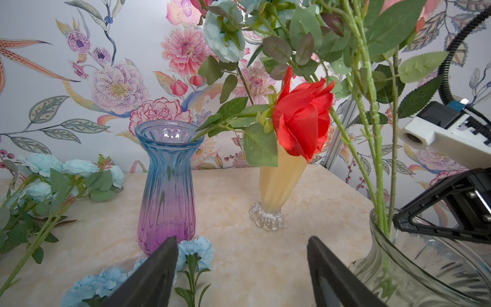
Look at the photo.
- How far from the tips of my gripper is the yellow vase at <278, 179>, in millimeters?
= 276
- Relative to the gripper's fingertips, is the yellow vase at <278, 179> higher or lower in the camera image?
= higher
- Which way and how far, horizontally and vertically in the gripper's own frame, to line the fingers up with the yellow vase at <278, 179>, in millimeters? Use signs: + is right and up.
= (75, -127)
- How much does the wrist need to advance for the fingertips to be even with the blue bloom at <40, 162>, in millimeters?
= 218
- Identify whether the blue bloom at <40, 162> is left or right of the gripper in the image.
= left
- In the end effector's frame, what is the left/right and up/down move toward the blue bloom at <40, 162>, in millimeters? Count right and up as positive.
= (-385, -80)
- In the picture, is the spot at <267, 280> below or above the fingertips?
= below
